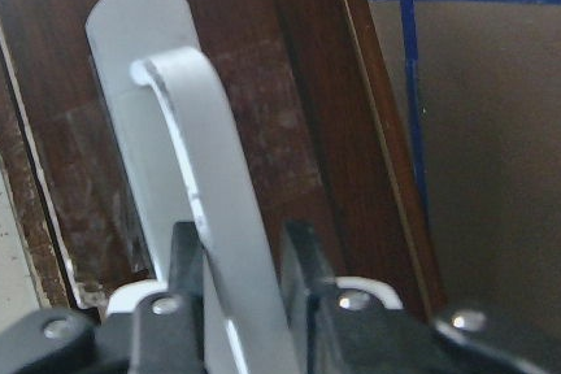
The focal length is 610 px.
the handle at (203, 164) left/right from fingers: 0.010 metres left
